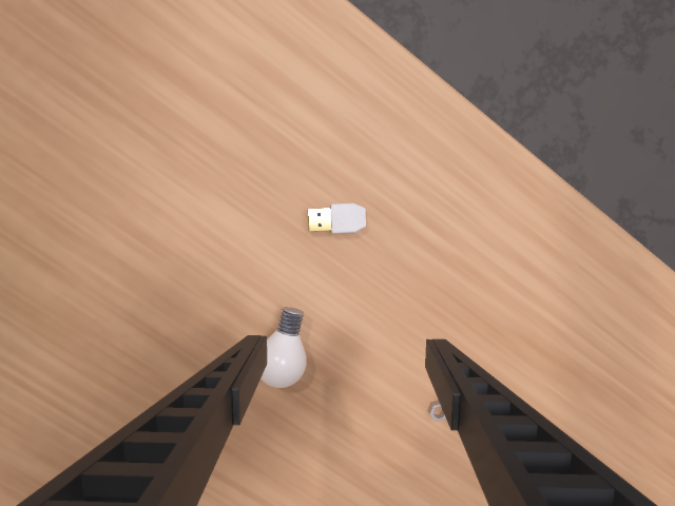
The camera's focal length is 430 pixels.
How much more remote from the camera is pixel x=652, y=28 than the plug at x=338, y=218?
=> 94.2 centimeters
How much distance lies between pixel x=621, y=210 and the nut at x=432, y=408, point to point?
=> 122.1 centimeters
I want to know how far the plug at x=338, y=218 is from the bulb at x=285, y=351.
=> 7.2 centimeters
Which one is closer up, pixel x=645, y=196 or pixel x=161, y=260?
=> Pixel x=161, y=260
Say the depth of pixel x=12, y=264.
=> 21.7 centimeters
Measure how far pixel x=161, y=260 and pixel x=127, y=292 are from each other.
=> 2.4 centimeters
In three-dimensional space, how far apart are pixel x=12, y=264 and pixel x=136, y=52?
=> 12.3 centimeters
